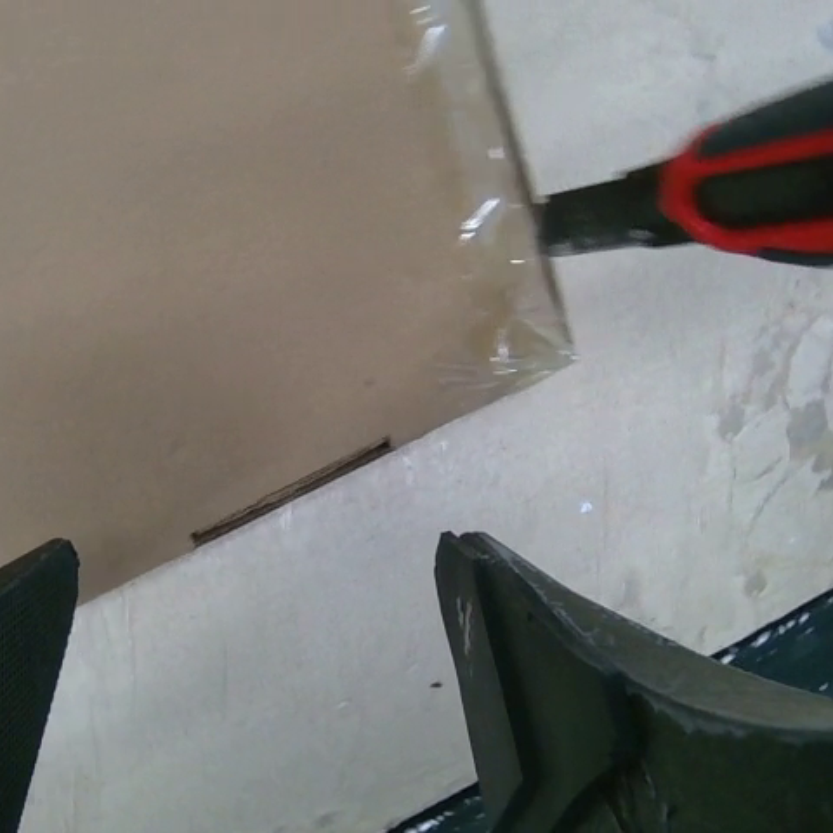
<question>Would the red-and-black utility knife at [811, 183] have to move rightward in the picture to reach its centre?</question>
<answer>no</answer>
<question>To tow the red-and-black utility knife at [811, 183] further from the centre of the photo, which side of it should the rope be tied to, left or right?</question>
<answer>right</answer>
